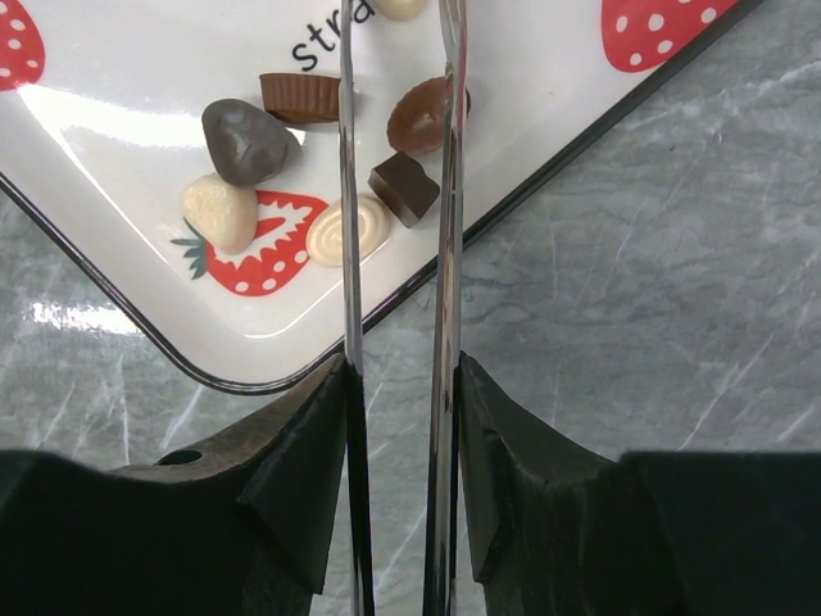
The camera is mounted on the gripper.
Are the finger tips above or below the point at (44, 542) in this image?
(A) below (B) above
B

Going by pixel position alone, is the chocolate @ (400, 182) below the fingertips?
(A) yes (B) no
B

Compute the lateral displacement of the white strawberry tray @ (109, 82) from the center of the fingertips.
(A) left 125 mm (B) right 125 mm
A

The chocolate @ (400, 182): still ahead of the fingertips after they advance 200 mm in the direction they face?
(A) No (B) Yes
A

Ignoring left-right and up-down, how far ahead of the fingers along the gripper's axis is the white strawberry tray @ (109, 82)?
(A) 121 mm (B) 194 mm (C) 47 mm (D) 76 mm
A

